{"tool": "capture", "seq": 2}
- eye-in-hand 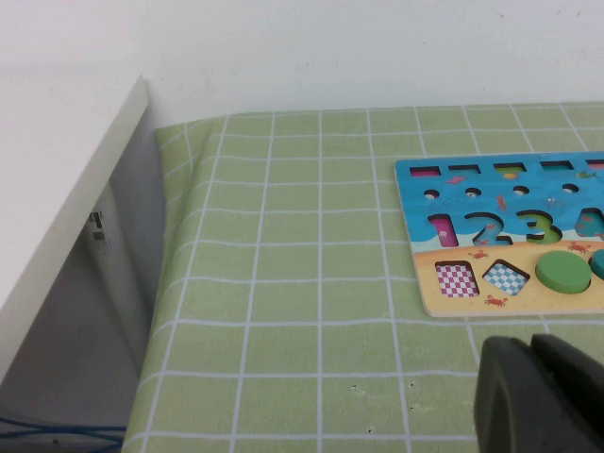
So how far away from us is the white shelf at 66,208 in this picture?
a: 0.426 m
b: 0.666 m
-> a
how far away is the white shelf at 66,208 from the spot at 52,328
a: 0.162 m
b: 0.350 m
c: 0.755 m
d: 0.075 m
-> b
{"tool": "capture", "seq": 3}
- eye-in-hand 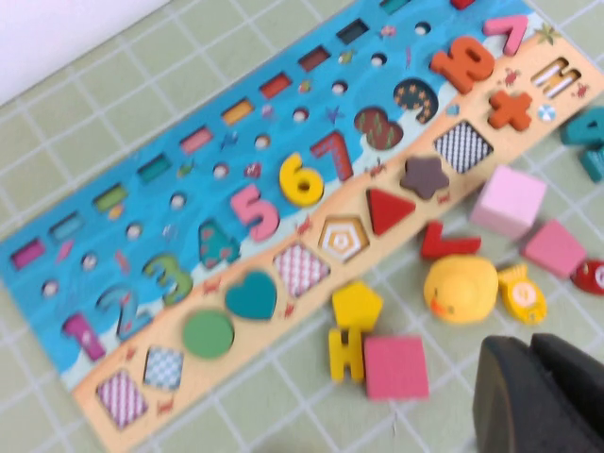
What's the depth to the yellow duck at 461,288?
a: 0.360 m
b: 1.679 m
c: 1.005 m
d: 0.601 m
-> a
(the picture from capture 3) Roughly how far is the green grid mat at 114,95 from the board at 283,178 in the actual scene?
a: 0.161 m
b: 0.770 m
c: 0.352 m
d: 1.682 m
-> a
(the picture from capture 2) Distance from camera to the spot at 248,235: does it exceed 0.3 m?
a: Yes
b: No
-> a
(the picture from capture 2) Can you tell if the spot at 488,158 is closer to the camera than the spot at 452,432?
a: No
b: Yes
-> a
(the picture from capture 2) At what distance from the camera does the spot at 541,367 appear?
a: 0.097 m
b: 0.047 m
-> a
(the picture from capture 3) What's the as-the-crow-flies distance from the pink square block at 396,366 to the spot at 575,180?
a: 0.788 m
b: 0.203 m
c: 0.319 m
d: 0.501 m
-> b
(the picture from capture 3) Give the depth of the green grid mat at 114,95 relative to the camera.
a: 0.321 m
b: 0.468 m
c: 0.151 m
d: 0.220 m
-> b
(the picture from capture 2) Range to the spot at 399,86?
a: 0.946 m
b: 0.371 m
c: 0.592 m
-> c
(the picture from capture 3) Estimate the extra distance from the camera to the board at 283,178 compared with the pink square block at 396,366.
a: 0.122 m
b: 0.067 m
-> b
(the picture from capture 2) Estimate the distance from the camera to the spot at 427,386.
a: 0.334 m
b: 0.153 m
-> a
